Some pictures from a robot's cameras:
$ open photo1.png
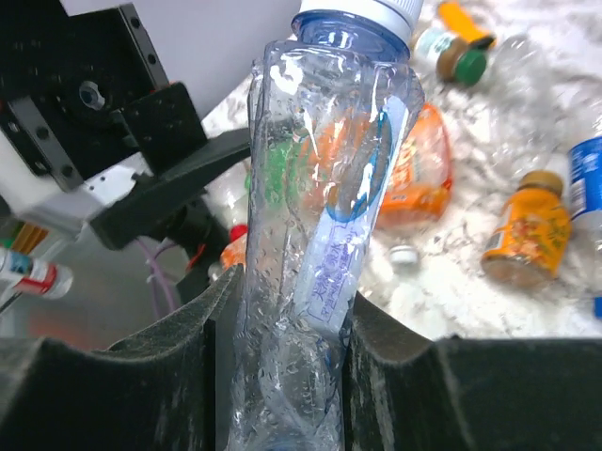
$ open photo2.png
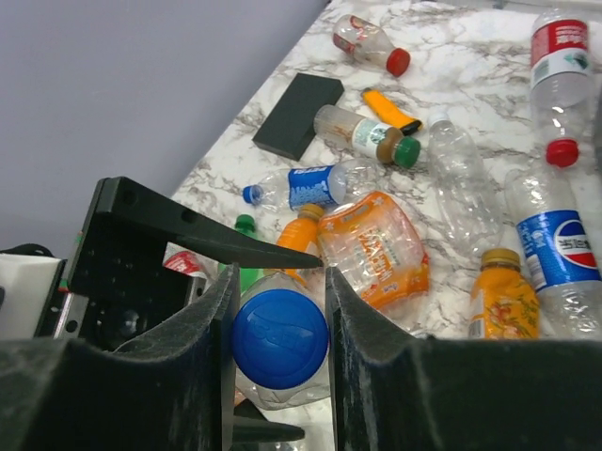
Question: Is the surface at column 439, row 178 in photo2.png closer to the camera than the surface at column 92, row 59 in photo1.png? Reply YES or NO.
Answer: NO.

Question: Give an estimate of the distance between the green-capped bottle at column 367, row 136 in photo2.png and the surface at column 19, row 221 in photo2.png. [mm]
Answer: 572 millimeters.

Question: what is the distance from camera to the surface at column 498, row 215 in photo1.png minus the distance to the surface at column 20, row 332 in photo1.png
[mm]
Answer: -322 millimeters.

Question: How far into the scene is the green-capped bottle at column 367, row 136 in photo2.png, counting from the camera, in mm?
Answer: 526 millimeters.

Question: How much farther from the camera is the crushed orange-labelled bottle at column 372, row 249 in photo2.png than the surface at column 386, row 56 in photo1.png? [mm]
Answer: 366 millimeters.

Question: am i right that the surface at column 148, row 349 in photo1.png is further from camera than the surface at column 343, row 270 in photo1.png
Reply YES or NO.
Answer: NO.

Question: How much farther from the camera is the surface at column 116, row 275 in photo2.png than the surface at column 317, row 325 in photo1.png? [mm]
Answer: 98 millimeters.

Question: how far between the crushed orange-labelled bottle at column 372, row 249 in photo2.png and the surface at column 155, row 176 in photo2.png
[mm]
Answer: 484 millimeters.

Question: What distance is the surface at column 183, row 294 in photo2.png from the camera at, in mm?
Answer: 236 millimeters.

